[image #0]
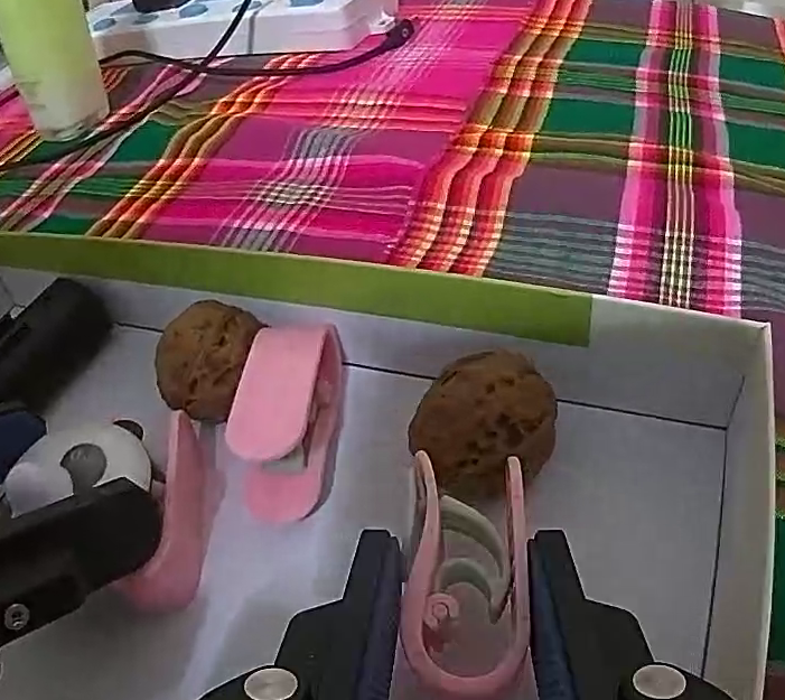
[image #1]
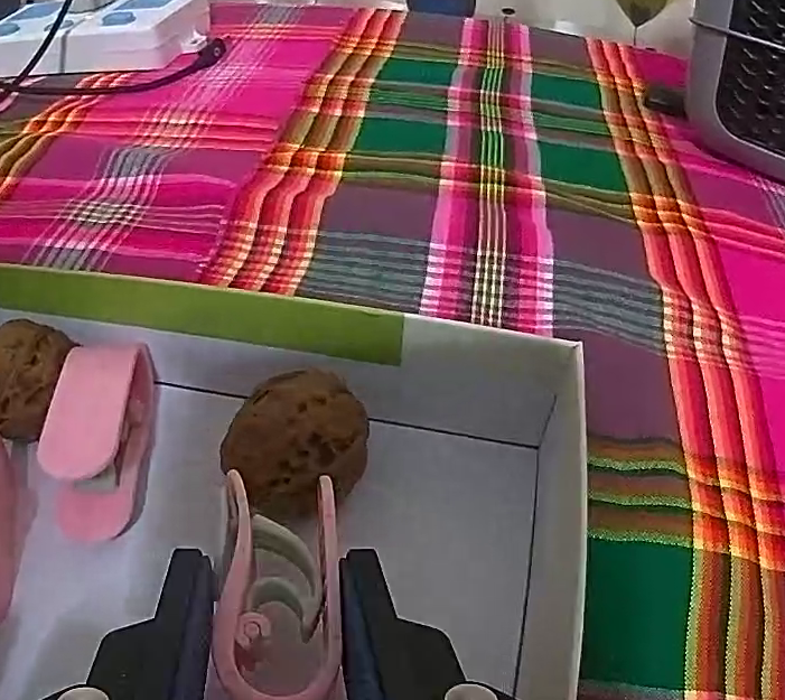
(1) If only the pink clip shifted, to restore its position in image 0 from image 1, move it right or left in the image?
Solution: Right.
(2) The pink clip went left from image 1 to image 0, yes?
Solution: No.
